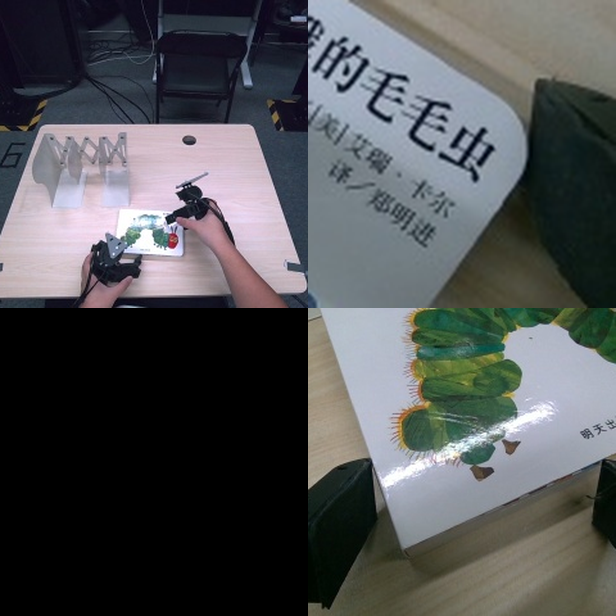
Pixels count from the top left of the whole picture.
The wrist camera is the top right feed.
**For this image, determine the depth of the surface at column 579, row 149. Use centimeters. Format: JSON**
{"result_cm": 8.5}

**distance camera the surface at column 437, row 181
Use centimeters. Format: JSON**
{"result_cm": 9.8}

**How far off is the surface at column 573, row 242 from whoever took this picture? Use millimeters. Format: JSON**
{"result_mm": 88}

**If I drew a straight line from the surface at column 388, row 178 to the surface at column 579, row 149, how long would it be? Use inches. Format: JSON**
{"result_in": 1.1}

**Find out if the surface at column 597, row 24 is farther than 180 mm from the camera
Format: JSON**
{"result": false}

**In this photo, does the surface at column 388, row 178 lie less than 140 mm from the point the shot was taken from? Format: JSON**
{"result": true}

